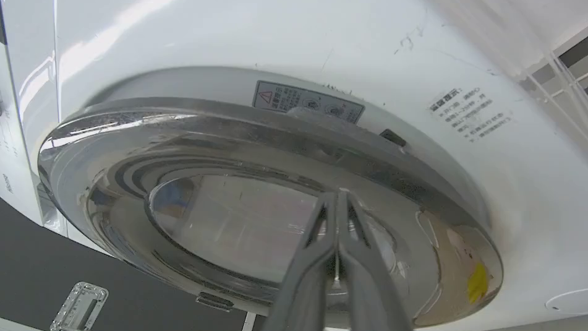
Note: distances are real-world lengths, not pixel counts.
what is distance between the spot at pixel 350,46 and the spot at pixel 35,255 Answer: 1.165 meters
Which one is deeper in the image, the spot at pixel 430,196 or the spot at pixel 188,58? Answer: The spot at pixel 188,58
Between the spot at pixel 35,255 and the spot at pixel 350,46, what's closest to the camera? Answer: The spot at pixel 350,46
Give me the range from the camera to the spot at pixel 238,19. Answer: 0.174 meters
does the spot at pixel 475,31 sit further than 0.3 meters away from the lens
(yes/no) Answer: No
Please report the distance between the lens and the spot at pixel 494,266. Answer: 0.215 meters
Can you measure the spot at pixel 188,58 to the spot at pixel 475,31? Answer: 0.168 meters
